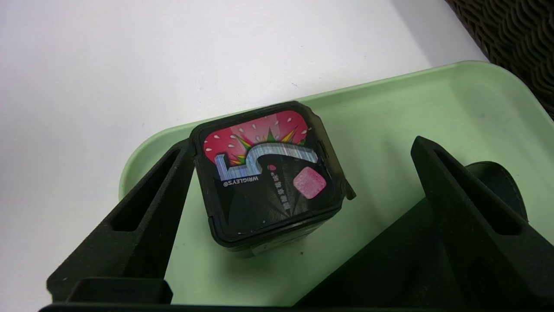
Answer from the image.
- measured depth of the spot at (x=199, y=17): 21.9 cm
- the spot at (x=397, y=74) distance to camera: 20.7 cm
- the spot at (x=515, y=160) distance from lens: 18.3 cm
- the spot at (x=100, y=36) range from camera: 20.7 cm
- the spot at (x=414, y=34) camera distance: 22.3 cm
